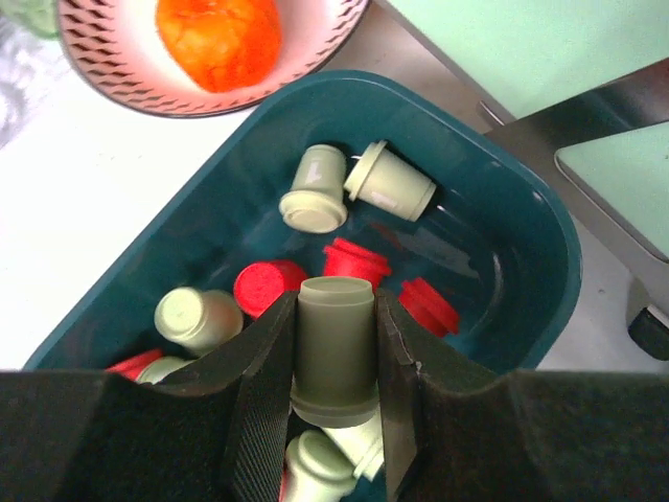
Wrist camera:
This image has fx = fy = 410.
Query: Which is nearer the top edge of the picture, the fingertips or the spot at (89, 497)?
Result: the fingertips
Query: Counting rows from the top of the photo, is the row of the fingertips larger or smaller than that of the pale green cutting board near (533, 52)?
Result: larger
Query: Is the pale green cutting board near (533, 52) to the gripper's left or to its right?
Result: right
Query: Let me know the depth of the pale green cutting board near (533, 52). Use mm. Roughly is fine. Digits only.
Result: 169
